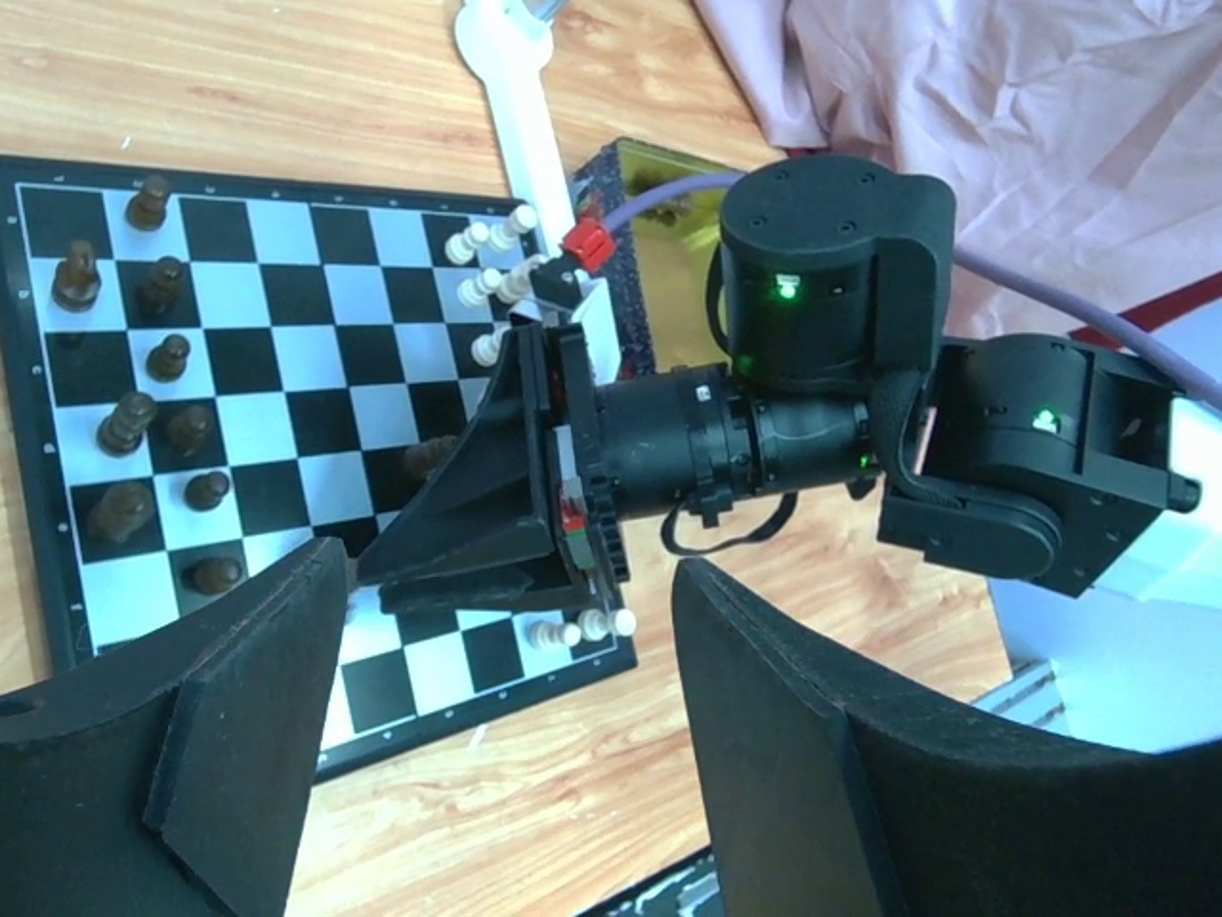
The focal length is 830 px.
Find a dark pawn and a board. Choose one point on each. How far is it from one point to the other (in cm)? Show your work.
Dark pawn: at (128, 421), depth ≈ 30.4 cm
Board: at (319, 316), depth ≈ 39.9 cm
Offset in the image plane ≈ 7.4 cm
Depth offset = 39.9 - 30.4 = 9.5 cm
Total distance = √(offset in the image plane² + depth offset²) = √(7.4² + 9.5²) = 12.0 cm
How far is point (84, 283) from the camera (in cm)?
31.9
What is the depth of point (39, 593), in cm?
31.0
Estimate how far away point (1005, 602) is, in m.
0.803
